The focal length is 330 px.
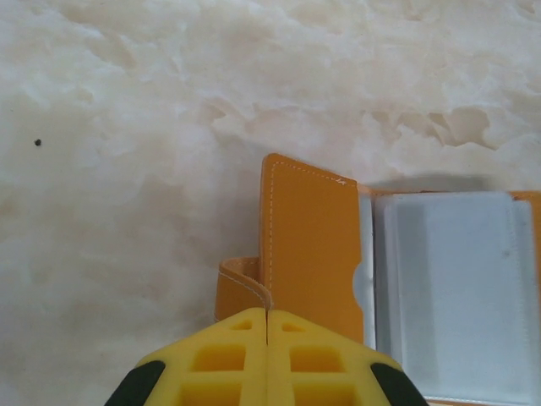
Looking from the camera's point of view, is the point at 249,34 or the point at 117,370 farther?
the point at 249,34

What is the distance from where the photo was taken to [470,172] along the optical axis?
0.637 feet

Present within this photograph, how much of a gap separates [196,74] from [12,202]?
11.3 cm

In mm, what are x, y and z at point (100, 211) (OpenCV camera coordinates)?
(-81, 3, 162)

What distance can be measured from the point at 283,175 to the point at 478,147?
0.138m

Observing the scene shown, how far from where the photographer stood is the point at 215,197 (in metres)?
0.171

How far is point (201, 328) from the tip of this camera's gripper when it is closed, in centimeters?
7.5

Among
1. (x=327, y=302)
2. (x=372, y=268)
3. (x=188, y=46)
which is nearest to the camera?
(x=327, y=302)

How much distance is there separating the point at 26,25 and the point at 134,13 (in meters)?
0.056

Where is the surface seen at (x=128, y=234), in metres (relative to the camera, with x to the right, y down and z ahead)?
(-0.067, 0.014, 0.162)

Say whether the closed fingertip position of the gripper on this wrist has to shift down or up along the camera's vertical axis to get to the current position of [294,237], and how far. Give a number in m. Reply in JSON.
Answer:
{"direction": "up", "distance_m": 0.022}

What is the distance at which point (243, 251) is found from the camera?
0.549 feet

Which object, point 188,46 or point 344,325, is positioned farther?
point 188,46

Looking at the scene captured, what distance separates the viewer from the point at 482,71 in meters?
0.210

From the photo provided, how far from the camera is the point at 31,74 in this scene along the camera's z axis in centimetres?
17.1

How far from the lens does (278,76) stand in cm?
19.0

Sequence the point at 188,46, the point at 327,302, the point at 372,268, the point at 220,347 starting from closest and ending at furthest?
the point at 220,347 < the point at 327,302 < the point at 372,268 < the point at 188,46

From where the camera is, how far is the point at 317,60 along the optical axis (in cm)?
19.5

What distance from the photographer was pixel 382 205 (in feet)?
0.535

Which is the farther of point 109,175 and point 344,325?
point 109,175

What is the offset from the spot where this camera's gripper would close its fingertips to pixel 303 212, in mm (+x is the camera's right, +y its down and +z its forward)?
(15, -31, 43)

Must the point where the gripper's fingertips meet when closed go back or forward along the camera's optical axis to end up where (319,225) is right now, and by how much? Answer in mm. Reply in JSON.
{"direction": "forward", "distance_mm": 47}

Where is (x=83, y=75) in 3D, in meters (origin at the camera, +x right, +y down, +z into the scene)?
(-0.096, -0.069, 0.174)

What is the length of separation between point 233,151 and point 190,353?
125mm

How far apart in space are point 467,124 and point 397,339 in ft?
0.447

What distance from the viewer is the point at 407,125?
7.66 inches

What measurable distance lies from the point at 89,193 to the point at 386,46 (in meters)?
0.191
